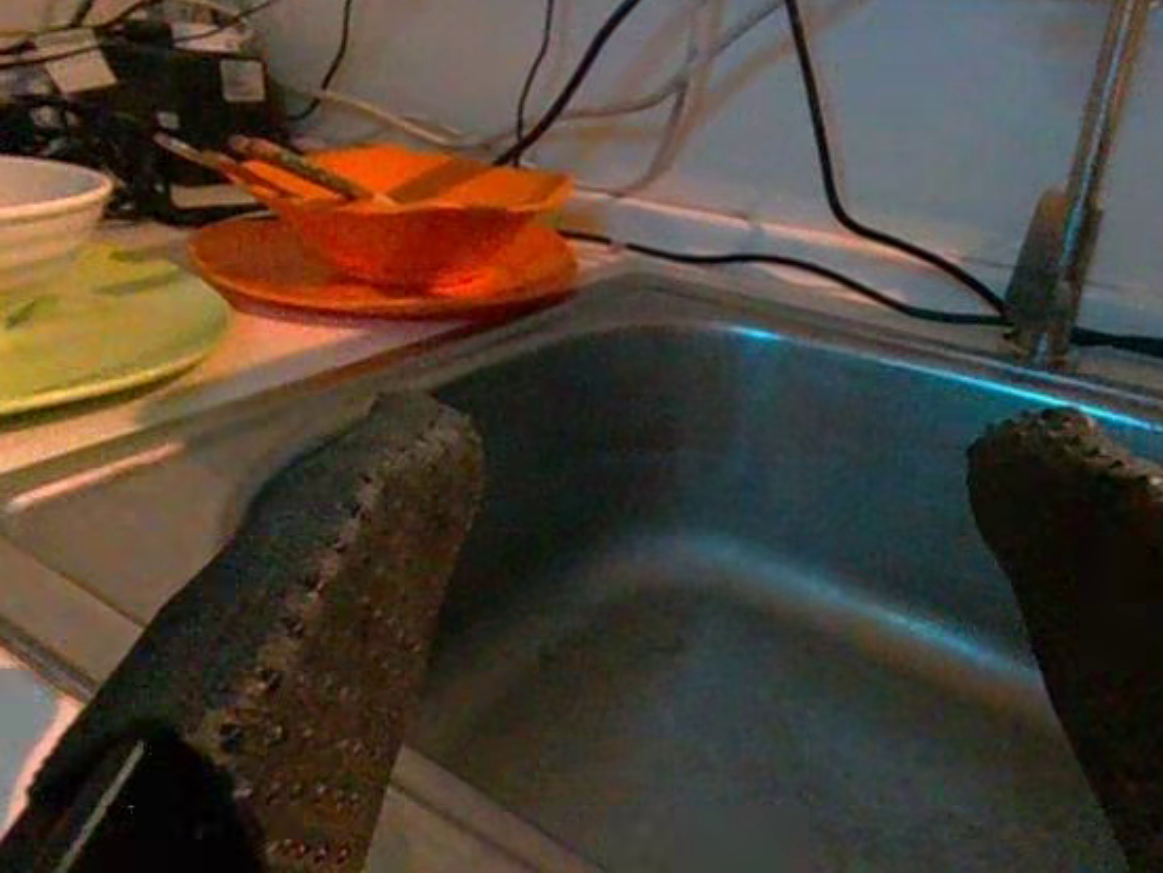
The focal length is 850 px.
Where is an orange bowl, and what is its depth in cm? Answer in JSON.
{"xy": [428, 241], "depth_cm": 44.8}
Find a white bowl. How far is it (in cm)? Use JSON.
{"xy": [38, 214], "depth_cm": 31.8}
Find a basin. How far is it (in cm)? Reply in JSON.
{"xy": [732, 650], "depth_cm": 46.8}
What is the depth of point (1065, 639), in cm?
8.5
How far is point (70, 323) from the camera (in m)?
0.367
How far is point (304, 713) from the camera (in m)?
0.060
